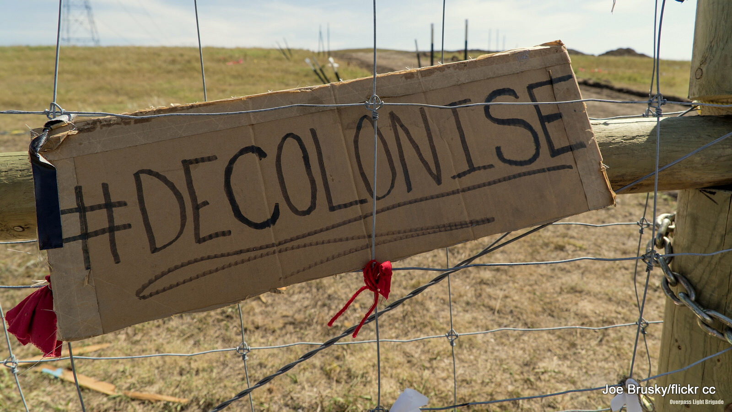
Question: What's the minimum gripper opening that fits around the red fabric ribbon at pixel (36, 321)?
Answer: roughly 0.053 m

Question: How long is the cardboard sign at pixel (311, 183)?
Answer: roughly 0.616 m

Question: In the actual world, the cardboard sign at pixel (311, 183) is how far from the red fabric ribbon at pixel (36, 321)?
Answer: roughly 0.333 m

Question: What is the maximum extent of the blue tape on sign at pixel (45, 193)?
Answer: roughly 0.130 m

